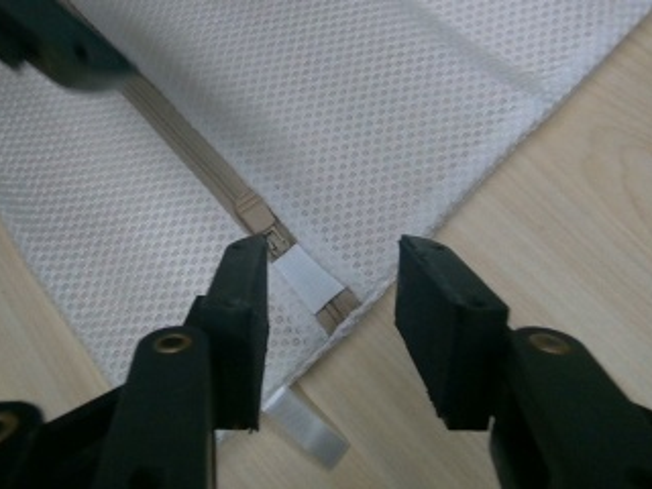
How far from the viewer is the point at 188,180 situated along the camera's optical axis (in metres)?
0.17

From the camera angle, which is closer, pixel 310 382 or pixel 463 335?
pixel 463 335

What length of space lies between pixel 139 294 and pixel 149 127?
0.233 feet

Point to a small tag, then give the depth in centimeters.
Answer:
(306,428), 15.1 centimeters

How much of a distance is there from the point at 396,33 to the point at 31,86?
0.538ft

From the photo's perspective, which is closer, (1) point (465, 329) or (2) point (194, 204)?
(1) point (465, 329)

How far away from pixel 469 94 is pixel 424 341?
126 millimetres

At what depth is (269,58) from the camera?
18.9 cm

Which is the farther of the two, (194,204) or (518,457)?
(194,204)

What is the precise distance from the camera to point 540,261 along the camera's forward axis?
0.539 feet

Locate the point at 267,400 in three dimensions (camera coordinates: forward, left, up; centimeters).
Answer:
(15.3, 2.0, -5.4)

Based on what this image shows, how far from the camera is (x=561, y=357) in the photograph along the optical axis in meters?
0.07

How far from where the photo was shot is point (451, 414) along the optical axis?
0.08 m

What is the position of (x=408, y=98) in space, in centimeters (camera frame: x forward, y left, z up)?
(18.0, -3.3, 5.8)

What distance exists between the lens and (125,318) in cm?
16.2

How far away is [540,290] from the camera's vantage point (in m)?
0.16

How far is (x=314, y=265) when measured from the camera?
0.16 m

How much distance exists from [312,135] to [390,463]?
123 millimetres
